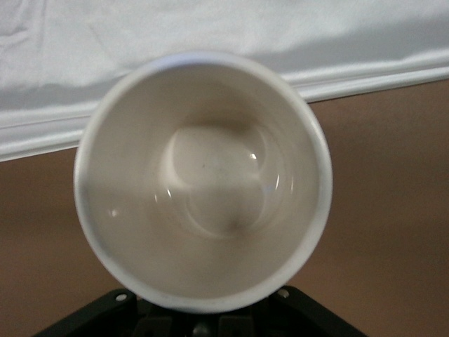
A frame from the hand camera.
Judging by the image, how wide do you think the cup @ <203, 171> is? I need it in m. 0.097
